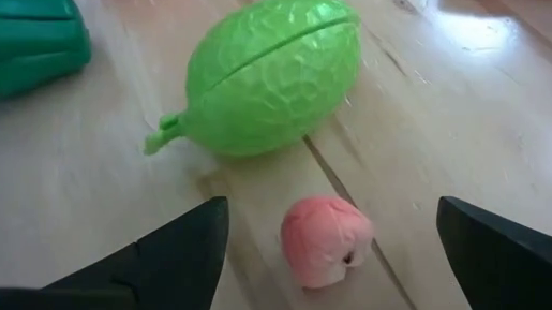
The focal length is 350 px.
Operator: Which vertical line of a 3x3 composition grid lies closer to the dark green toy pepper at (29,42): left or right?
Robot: left
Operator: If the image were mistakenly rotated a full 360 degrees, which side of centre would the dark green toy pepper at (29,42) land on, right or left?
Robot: left
